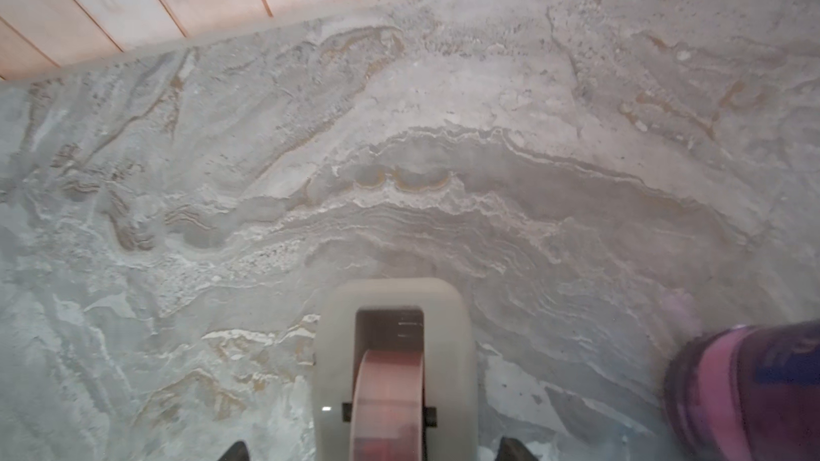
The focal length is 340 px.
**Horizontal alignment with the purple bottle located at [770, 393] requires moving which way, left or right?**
right

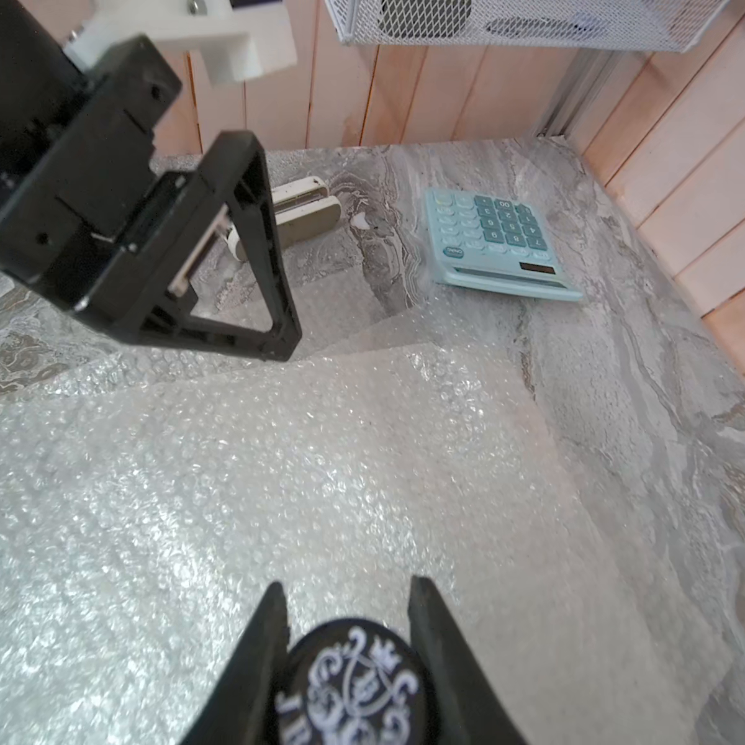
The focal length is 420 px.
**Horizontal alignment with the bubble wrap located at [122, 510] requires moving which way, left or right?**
left

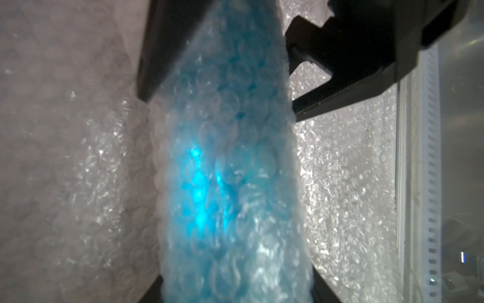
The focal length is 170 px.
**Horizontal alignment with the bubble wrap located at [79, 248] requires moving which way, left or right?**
left

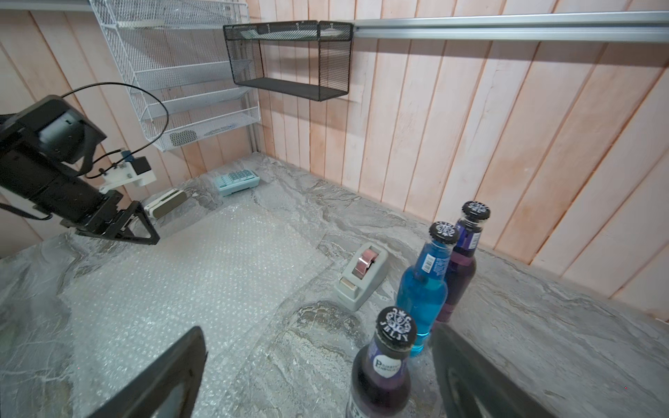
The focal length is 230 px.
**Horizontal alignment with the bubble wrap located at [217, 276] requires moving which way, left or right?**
left

